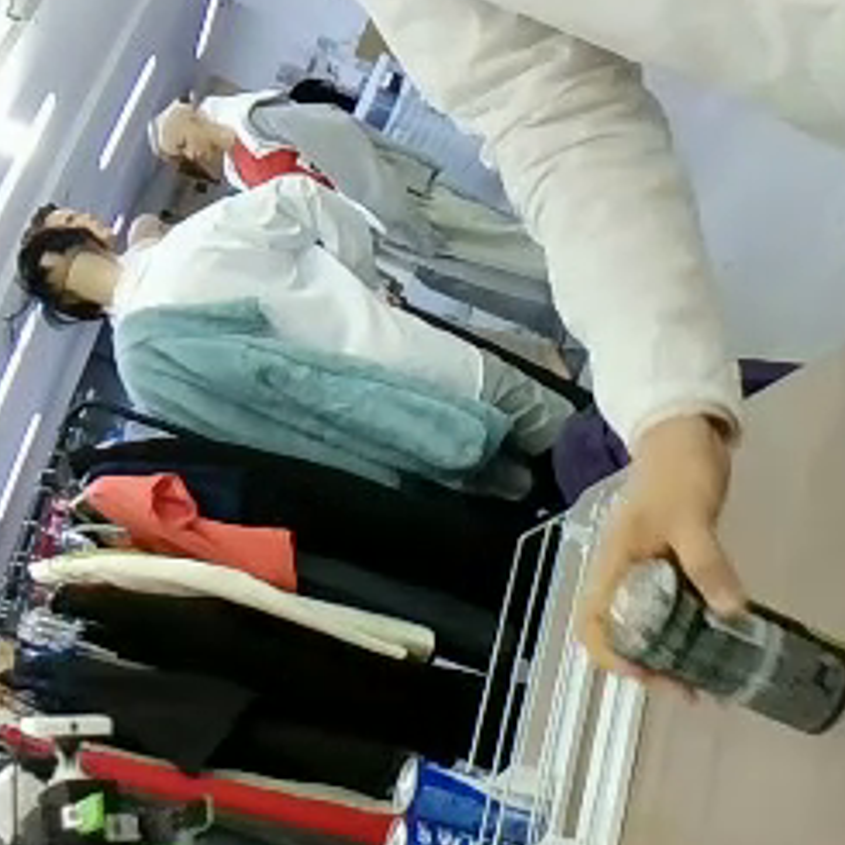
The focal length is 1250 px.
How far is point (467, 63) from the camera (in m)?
0.74
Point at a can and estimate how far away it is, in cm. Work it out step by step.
Location: (753, 660)
Opposite edges: (711, 692), (751, 608)
Apparent size = sqrt((751 - 711)^2 + (692 - 608)^2) = 93 px
Physical size: about 5.2 cm
Depth = focal length * physical size / apparent size = 1250 * 5.2 / 93 = 69.9 cm
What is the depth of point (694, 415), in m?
0.71
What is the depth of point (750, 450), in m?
1.01
